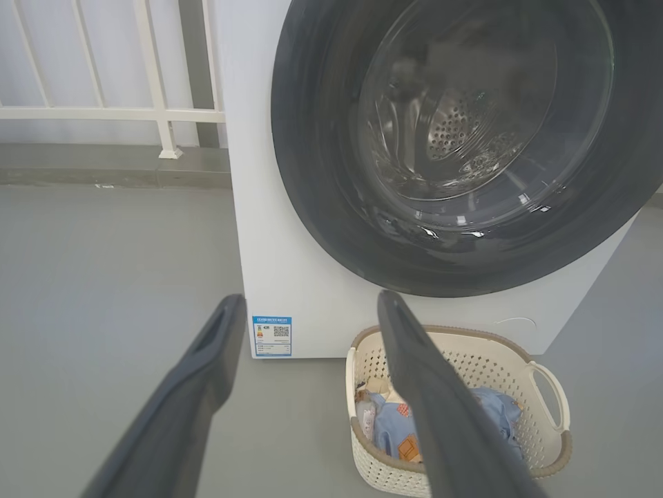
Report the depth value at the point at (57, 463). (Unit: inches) 18.5 in.
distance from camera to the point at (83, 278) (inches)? 30.9 in.
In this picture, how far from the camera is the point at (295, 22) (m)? 0.308 m.
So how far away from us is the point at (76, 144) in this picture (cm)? 117.9 cm.
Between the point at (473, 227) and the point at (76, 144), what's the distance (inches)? 53.4 in.
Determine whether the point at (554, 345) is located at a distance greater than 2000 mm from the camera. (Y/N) N.
